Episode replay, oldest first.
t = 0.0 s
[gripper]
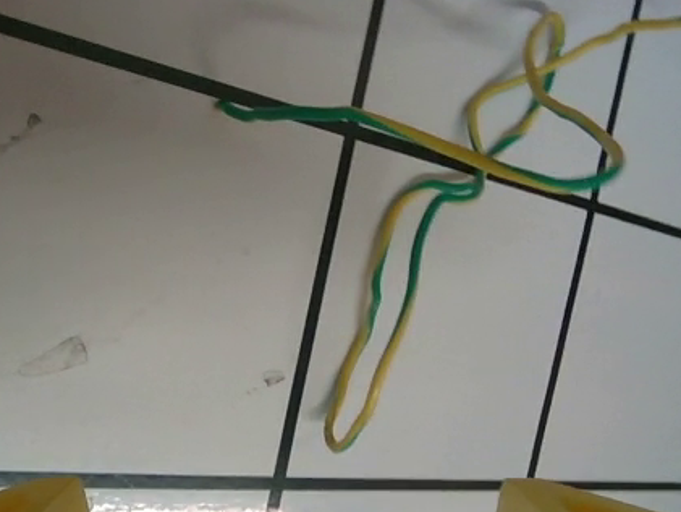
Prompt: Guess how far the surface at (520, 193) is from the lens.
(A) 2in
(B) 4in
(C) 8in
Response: (C)

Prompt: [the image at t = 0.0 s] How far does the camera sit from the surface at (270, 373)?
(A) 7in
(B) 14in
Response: (A)

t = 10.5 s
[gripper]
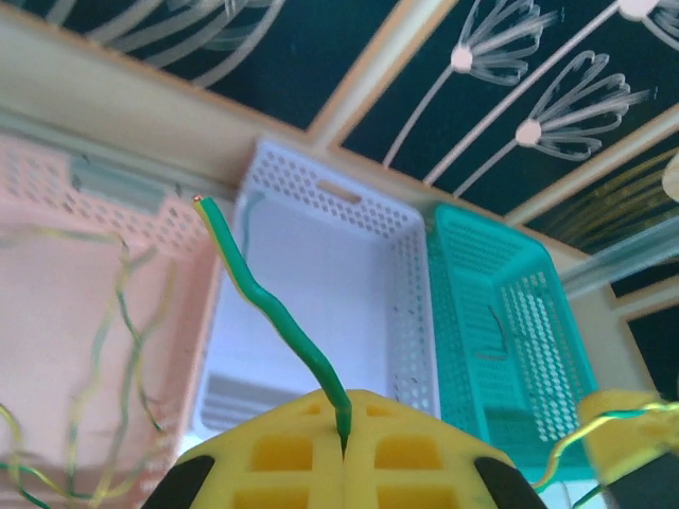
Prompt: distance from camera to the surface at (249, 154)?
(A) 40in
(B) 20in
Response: (B)

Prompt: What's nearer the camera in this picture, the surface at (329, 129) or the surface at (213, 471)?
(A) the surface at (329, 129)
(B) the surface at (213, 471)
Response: (B)

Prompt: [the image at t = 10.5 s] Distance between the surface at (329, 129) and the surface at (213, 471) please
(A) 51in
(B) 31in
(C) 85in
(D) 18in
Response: (D)

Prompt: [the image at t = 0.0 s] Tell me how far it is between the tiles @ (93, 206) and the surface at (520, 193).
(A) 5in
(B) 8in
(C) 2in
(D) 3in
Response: (A)

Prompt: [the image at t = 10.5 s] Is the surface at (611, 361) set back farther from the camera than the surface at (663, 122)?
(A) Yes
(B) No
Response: (A)

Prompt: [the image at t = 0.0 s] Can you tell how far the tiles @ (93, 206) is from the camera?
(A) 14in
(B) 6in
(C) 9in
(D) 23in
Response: (B)

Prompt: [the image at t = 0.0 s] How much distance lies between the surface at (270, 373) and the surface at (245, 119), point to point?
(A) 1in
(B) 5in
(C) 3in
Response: (C)

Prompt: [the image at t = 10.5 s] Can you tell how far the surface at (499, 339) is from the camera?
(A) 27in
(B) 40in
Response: (A)

